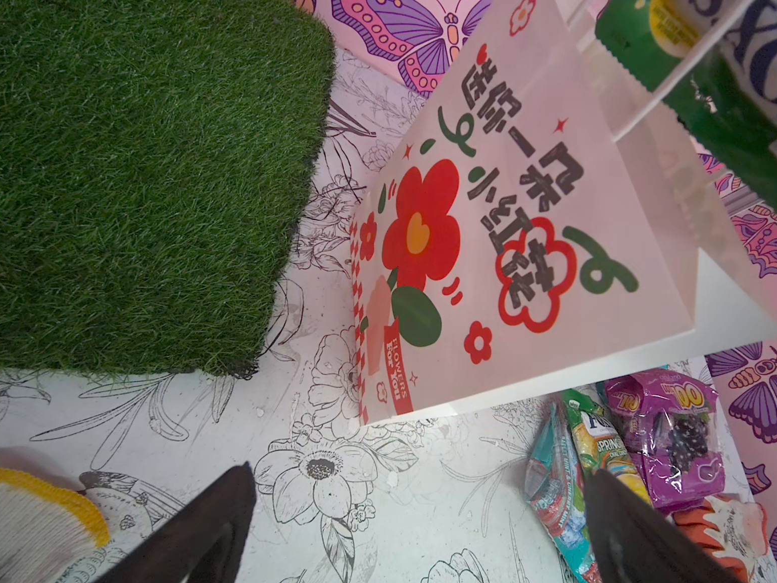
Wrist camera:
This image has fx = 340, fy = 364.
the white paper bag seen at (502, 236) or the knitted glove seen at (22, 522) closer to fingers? the white paper bag
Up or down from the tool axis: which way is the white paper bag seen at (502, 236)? up
